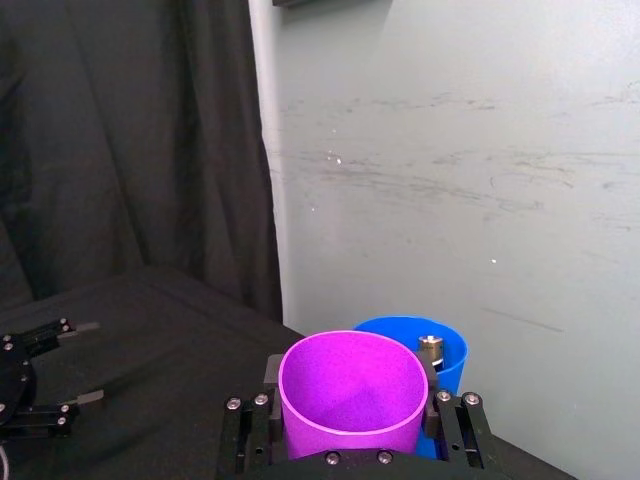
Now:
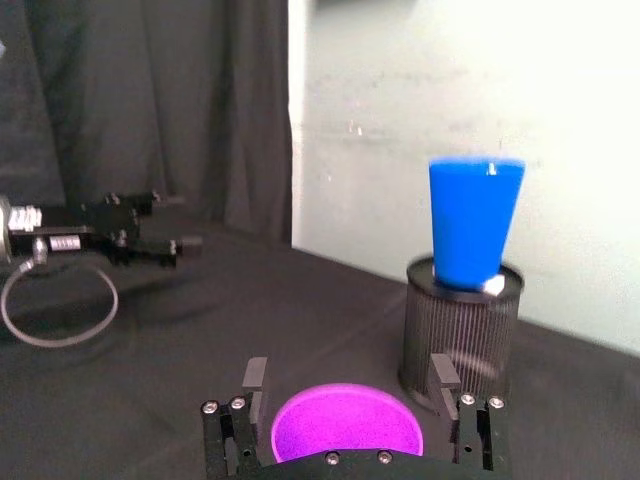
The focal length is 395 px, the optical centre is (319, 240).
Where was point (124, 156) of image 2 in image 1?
[83, 214]
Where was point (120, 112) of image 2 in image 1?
[71, 169]
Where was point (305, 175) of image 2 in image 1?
[288, 205]
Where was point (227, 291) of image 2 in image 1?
[171, 402]
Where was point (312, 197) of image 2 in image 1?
[297, 228]
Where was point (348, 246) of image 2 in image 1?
[338, 281]
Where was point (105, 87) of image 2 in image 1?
[50, 145]
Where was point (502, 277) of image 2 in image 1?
out of view
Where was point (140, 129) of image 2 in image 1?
[97, 183]
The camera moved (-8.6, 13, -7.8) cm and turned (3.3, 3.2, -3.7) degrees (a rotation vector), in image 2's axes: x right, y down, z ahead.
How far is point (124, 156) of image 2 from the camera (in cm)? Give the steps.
Same point in image 1: (83, 214)
Lens distortion: small
Without the rotation = (83, 214) rotated by (-3.3, -3.2, 3.7) degrees = (54, 220)
Parallax in x = 54 − 124 = -70 px
Pixels from centre = 54 − 319 = -265 px
Depth = (focal length × move right − pixels from centre × move ahead) ÷ parallax = (395 × (-8.6) − (-265) × (-7.8)) ÷ (-70) = (-3397 − 2067) ÷ (-70) = -5464 ÷ (-70) = 78.1 cm
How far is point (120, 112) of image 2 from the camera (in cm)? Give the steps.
Same point in image 1: (71, 169)
Lens distortion: small
Without the rotation = (71, 169) rotated by (-3.3, -3.2, 3.7) degrees = (46, 173)
Parallax in x = 46 − 120 = -74 px
Pixels from centre = 46 − 319 = -273 px
Depth = (focal length × move right − pixels from centre × move ahead) ÷ parallax = (395 × (-8.6) − (-273) × (-7.8)) ÷ (-74) = (-3397 − 2129.4) ÷ (-74) = -5526.4 ÷ (-74) = 74.7 cm
